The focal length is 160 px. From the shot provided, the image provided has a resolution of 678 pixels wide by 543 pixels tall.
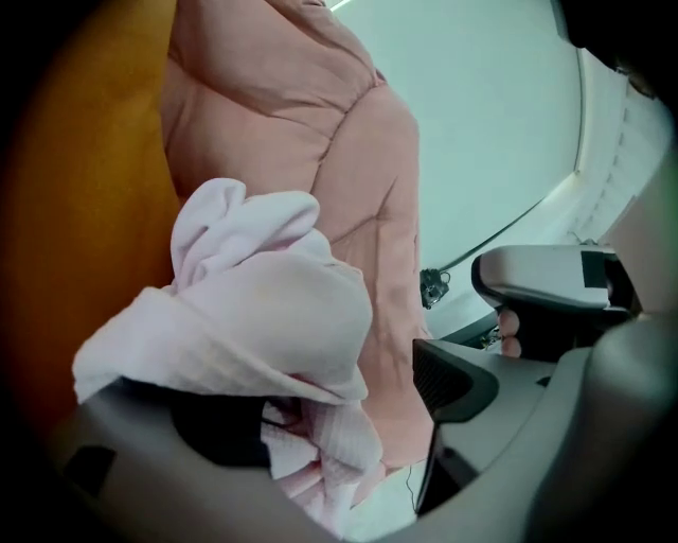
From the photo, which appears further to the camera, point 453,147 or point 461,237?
point 461,237

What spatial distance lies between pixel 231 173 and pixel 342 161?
171 millimetres

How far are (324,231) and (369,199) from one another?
8.9 centimetres

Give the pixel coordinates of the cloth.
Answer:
(254, 308)

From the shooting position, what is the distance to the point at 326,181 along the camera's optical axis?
242 millimetres

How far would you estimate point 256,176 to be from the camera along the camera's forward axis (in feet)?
0.605

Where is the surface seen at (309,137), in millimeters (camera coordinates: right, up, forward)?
(-48, 208, 207)

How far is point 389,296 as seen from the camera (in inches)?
8.23

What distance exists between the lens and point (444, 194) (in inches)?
28.44

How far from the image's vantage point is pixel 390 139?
0.236m

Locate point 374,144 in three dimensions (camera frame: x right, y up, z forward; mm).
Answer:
(60, 217, 234)

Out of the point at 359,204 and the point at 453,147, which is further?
the point at 453,147

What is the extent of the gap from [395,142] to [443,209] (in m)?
0.766

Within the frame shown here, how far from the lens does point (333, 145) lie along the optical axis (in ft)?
0.774

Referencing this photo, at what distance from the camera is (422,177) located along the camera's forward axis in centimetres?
63.7

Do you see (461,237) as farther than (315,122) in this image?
Yes

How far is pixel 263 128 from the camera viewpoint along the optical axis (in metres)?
0.165

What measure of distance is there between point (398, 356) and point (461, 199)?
0.997m
